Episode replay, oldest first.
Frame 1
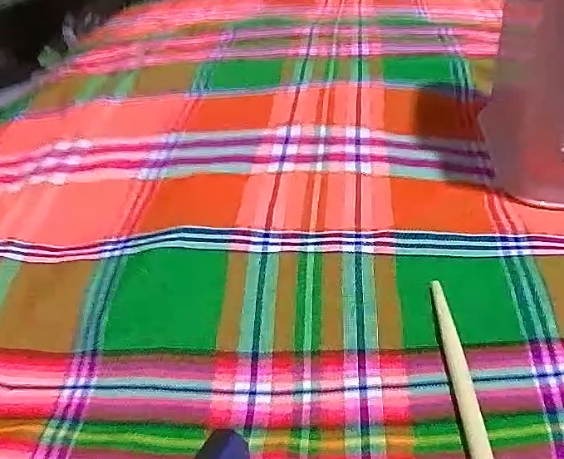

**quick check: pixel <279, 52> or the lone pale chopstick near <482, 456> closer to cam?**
The lone pale chopstick near <482, 456> is nearer.

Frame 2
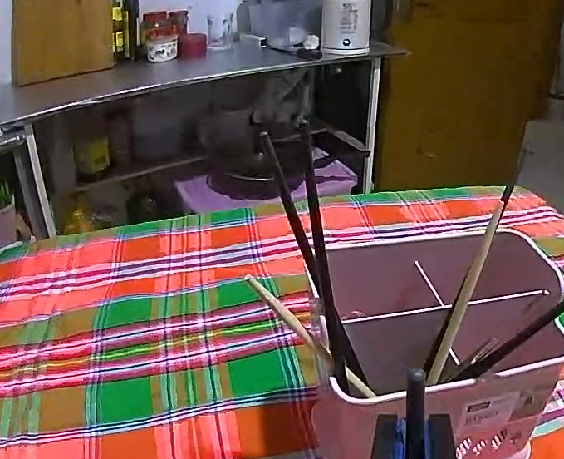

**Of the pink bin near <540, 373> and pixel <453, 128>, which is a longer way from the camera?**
Pixel <453, 128>, it's more distant.

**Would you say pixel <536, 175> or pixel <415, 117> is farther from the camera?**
pixel <536, 175>

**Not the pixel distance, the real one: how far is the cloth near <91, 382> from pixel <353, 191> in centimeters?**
Roughly 140.4 cm in a straight line.

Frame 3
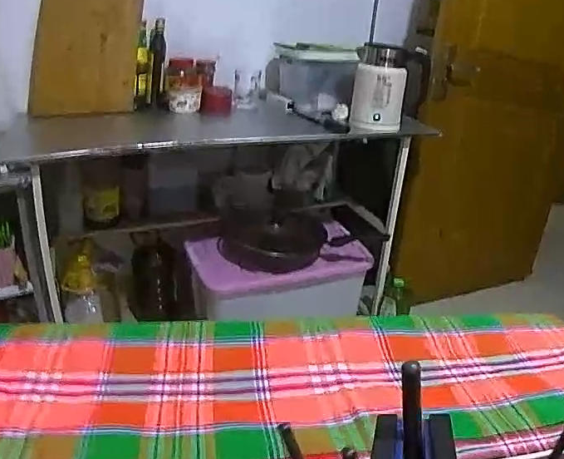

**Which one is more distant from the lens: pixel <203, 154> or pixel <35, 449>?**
It would be pixel <203, 154>.

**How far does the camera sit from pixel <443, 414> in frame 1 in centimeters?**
About 14.2 cm from the camera.

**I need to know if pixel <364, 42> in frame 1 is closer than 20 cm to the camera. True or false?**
false

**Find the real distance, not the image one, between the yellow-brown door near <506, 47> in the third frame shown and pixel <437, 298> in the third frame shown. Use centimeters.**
~98.4 cm

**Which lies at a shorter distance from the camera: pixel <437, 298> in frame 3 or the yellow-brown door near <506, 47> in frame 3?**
The yellow-brown door near <506, 47> in frame 3 is closest.

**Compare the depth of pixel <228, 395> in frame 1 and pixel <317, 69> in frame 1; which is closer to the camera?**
Pixel <228, 395> in frame 1, I think.

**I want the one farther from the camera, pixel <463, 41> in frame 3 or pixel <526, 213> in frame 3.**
My answer is pixel <526, 213> in frame 3.

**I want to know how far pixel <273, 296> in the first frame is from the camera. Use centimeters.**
Its depth is about 18.4 cm.

